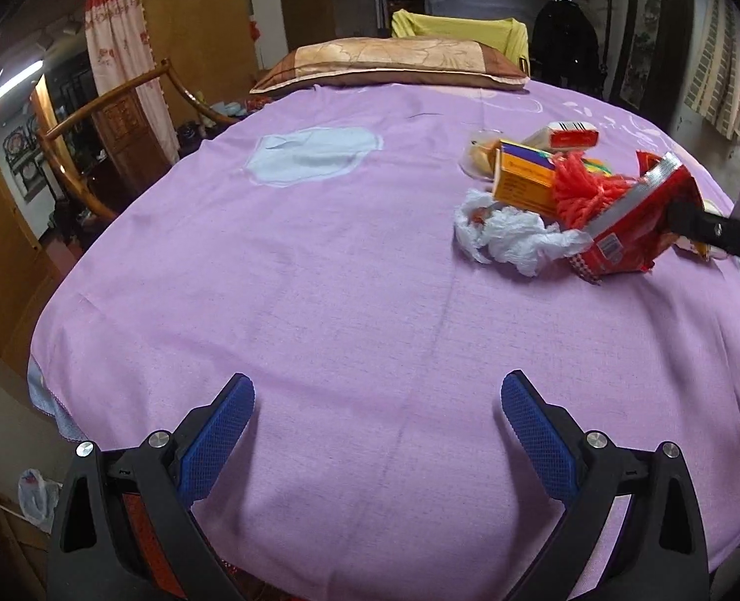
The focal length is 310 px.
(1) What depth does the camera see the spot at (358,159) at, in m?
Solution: ~0.271m
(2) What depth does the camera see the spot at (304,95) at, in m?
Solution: ~0.466m
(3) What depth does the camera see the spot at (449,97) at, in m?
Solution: ~0.421m
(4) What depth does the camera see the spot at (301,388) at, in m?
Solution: ~0.130m
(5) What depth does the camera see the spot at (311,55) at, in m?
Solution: ~0.479m
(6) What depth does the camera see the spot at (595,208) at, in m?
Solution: ~0.135m
